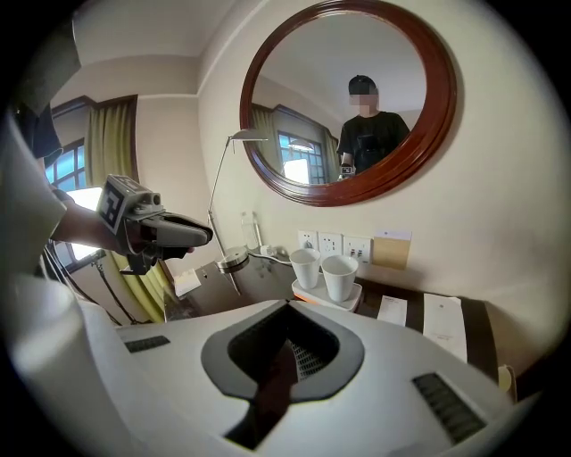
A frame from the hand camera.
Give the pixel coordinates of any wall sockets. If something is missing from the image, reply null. [331, 244]
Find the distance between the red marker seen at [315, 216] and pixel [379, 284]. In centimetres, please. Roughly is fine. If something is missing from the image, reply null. null
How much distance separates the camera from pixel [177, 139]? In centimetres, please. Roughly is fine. about 83 centimeters
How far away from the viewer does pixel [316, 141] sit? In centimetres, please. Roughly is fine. about 37 centimeters
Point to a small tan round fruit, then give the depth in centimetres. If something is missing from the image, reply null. null
